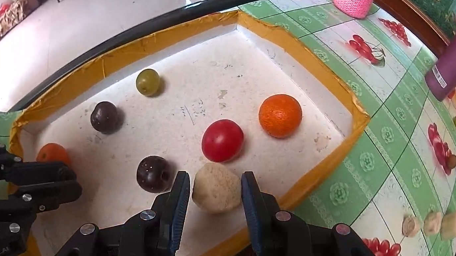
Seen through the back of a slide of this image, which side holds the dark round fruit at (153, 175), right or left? right
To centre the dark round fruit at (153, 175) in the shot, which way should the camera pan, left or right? left
